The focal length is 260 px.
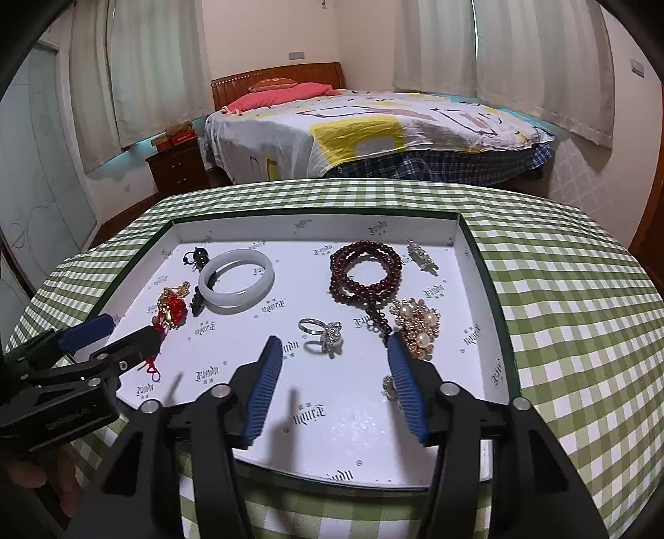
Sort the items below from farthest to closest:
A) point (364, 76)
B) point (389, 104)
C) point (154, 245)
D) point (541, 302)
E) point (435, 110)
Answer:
1. point (364, 76)
2. point (389, 104)
3. point (435, 110)
4. point (154, 245)
5. point (541, 302)

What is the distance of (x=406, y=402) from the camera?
8.3 centimetres

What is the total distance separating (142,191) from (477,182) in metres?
2.59

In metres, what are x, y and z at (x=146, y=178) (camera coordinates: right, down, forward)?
(-1.749, -0.929, 1.745)

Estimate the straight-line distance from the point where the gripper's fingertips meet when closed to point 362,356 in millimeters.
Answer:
33

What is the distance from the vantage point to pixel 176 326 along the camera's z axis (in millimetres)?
183

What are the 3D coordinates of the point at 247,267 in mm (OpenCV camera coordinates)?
(-83, -10, 231)

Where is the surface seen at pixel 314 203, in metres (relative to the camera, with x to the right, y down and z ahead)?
(-0.029, -0.105, 0.350)

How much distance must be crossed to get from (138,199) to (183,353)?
2.54 meters

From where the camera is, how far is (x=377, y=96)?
1.31 metres

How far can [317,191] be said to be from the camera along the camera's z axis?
1.270ft

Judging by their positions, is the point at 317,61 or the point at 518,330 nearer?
the point at 518,330

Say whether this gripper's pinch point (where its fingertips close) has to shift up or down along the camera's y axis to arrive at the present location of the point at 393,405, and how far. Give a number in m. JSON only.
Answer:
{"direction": "down", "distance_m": 0.035}

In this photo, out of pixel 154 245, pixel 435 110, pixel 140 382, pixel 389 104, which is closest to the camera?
pixel 140 382

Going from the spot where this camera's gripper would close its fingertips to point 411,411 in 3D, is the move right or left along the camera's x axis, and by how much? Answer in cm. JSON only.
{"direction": "right", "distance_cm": 2.5}

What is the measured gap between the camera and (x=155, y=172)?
60.27 inches

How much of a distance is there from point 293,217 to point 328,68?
277.4 centimetres

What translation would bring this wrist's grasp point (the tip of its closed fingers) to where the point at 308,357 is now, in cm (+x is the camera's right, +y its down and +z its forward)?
(-1.8, 1.5, 2.9)

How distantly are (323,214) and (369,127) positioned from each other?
13.37 inches

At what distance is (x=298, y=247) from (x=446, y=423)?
0.685 feet

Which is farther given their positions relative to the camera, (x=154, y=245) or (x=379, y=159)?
(x=379, y=159)

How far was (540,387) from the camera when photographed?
0.12 metres

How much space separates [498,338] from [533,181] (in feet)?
5.37

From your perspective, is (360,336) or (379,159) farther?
(379,159)

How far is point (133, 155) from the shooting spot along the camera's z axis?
60.71 inches

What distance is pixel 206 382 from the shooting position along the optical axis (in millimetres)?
145

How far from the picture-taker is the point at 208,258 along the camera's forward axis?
23.4cm
